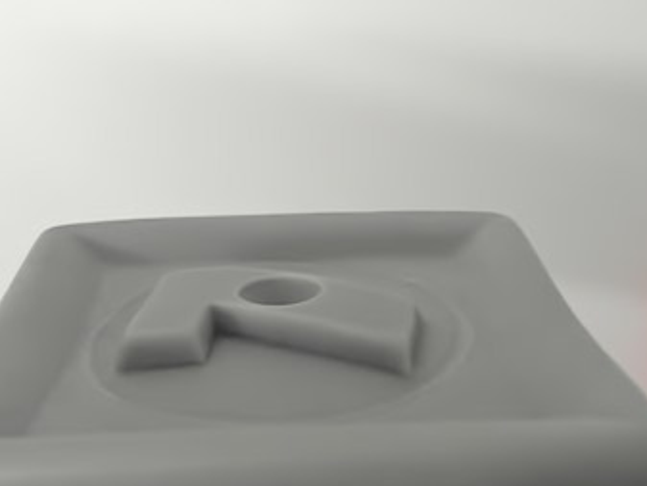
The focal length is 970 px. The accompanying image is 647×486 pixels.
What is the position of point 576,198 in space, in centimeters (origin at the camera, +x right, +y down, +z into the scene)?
(7.1, -1.2, 27.4)

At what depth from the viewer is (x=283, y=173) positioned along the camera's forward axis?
271 mm

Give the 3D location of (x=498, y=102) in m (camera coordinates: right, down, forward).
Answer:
(0.048, -0.038, 0.265)

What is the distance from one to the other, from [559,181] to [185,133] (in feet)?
0.34

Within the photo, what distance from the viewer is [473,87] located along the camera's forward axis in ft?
0.86

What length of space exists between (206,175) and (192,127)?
14 millimetres

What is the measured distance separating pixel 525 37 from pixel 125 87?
0.11 metres

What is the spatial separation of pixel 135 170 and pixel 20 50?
44 mm

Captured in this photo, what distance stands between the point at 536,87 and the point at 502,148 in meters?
0.02

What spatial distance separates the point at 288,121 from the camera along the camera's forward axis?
0.27 metres

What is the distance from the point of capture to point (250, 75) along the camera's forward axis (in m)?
0.26

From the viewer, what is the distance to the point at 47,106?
264 millimetres

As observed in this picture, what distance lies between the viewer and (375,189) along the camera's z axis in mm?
273

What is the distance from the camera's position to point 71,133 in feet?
0.87

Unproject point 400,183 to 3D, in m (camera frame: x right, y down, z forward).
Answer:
(0.022, -0.017, 0.272)

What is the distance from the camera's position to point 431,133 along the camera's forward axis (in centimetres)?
26.7

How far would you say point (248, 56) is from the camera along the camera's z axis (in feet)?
0.85

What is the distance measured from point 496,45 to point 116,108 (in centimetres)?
10.4
